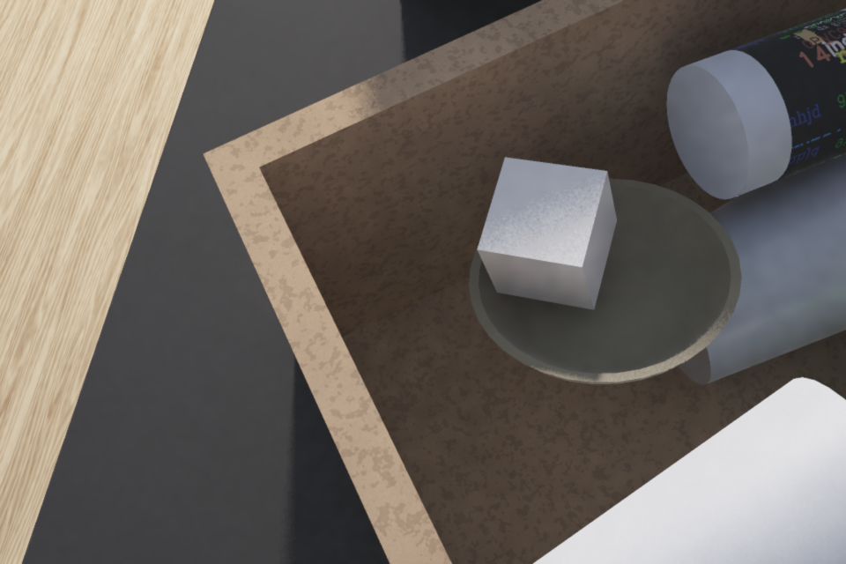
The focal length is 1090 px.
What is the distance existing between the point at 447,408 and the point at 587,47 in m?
0.140

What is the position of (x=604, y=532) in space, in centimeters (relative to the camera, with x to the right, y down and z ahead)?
(4.4, 6.1, 26.5)

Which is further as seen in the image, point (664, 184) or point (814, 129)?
point (664, 184)

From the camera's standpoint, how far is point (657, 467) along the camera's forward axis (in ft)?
1.247

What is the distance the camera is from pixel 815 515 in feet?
0.800

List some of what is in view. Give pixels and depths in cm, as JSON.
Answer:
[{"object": "bowl", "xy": [638, 299], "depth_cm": 34.4}]

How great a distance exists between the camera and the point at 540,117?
360 mm

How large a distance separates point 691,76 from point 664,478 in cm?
12.9

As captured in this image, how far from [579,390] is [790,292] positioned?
0.087m

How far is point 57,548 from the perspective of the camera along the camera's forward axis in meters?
0.397

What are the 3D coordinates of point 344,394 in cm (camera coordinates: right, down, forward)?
(-2.0, 2.9, 28.0)

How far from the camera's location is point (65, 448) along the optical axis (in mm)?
416

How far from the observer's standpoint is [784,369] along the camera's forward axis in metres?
0.391

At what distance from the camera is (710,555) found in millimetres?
247

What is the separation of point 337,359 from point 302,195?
72 millimetres

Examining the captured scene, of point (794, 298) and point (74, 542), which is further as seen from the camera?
point (74, 542)

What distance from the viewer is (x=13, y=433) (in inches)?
43.20

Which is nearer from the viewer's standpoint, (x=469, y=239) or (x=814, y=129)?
(x=814, y=129)
